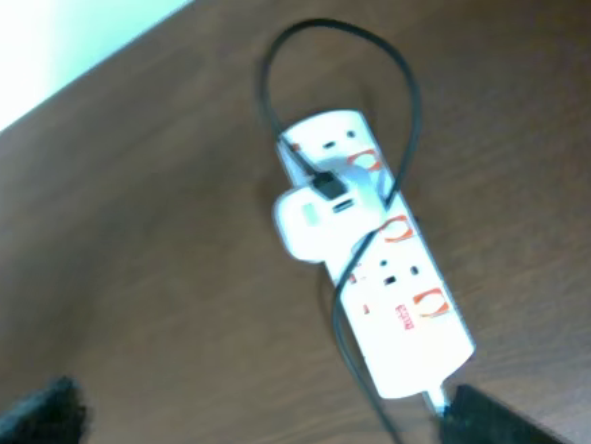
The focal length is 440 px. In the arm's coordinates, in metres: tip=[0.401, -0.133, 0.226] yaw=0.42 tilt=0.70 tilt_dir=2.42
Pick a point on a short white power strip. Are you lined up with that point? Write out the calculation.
Short white power strip: at (410, 332)
Spot straight below the gripper: (373, 355)
Offset right in the image ≈ 0.025 m
Offset up in the image ≈ 0.015 m
Image right, in the arm's axes = (cos(yaw), sin(yaw)) = (cos(0.42), sin(0.42)) = (0.913, 0.408)
Image up, in the arm's axes = (-sin(yaw), cos(yaw)) = (-0.408, 0.913)
Move = offset right * image right + offset up * image up = 0.025 * (0.913, 0.408) + 0.015 * (-0.408, 0.913) = (0.017, 0.024) m
Target = tip + move = (0.401, -0.133) + (0.017, 0.024) = (0.418, -0.109) m
Distance to move = sqrt(0.017^2 + 0.024^2) = 0.029 m
Lined up (within 0.02 m)? 0.029 >= 0.02, so no
